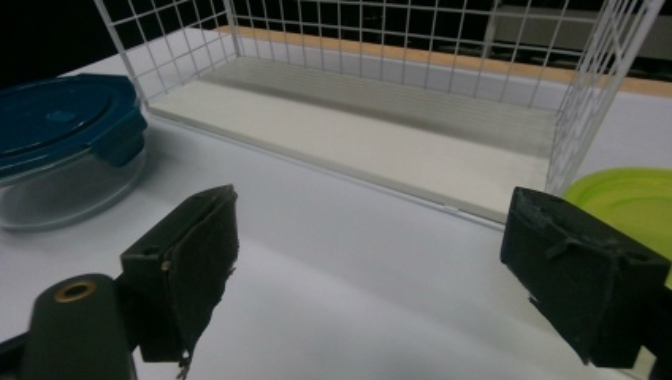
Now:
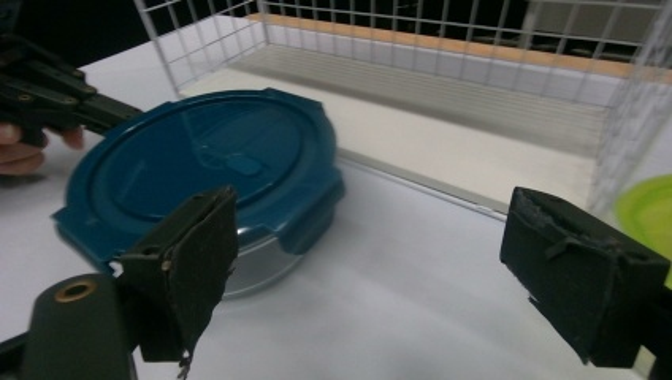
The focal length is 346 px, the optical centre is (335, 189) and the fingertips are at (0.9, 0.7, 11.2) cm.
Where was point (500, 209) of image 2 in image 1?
[466, 209]
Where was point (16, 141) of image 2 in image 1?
out of view
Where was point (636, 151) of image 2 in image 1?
[579, 150]
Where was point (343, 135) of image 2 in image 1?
[315, 143]
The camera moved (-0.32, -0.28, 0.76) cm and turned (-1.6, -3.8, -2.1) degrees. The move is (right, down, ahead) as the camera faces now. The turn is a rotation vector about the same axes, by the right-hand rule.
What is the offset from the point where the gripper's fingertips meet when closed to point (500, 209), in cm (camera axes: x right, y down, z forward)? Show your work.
Same point in image 1: (466, 209)
Lens distortion: small
Without the rotation = (466, 209) rotated by (1.6, 3.8, 2.1) degrees = (492, 205)
Shift in x = 492 − 500 = -8 px, too small to triangulate
Estimated depth ≈ 22.7 cm
Right of the camera = (x − centre x) × depth ÷ focal length = (500 − 335) × 22.7 ÷ 346 = 10.8 cm
Down from the camera = (y − centre y) × depth ÷ focal length = (209 − 189) × 22.7 ÷ 346 = 1.3 cm
Offset = (right, down, depth) − fingertips = (10.8, 1.3, 22.7) − (0.9, 0.7, 11.2) = (9.9, 0.6, 11.5) cm
Would closing now pinch that exact spot? no
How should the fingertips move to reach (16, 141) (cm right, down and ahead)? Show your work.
Same point in image 1: out of view, so can't triangulate
Estimated depth ≈ 24.0 cm
Right of the camera ≈ -22.4 cm
Down from the camera ≈ -3.4 cm
Offset = (right, down, depth) − fingertips = (-22.4, -3.4, 24.0) − (0.9, 0.7, 11.2) = (-23.3, -4.1, 12.8) cm
Would closing now pinch that exact spot? no
